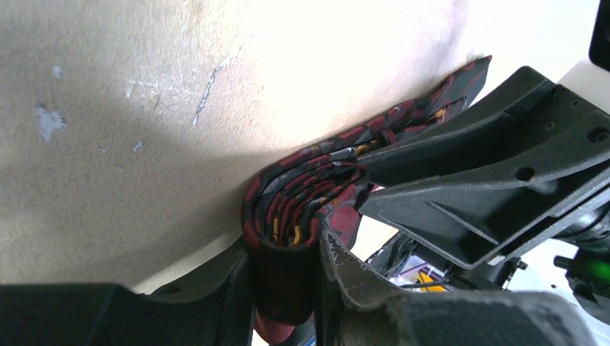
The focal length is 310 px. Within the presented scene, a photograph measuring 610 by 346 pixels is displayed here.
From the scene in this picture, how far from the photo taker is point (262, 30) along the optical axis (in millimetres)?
110

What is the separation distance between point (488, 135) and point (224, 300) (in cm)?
18.4

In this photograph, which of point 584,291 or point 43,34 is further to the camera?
point 584,291

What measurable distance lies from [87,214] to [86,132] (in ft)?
0.086

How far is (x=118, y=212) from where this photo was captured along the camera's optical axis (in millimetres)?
101

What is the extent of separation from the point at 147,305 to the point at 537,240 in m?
0.200

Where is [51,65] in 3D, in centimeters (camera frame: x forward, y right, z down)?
(7.1, -5.8, -2.4)

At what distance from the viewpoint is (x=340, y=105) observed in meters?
0.171

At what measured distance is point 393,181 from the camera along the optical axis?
19.9cm

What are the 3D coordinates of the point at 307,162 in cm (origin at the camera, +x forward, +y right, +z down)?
(16.2, 0.1, -0.6)

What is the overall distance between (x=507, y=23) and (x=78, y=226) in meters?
0.441

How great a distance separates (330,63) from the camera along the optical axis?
14.7 cm

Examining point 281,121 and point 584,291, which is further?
point 584,291

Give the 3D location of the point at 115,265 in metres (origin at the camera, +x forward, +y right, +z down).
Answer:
(0.110, -0.067, 0.033)

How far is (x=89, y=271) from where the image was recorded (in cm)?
10.3

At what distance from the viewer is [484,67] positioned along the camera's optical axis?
33.3 centimetres

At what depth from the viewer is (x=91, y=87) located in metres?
0.079

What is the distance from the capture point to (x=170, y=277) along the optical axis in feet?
0.439

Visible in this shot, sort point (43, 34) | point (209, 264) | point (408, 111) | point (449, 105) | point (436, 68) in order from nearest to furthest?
point (43, 34) → point (209, 264) → point (408, 111) → point (436, 68) → point (449, 105)

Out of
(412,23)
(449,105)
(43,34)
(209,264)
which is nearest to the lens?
(43,34)

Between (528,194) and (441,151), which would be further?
(441,151)

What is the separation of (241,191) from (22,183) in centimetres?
7.7

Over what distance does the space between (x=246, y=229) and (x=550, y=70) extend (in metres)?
0.681
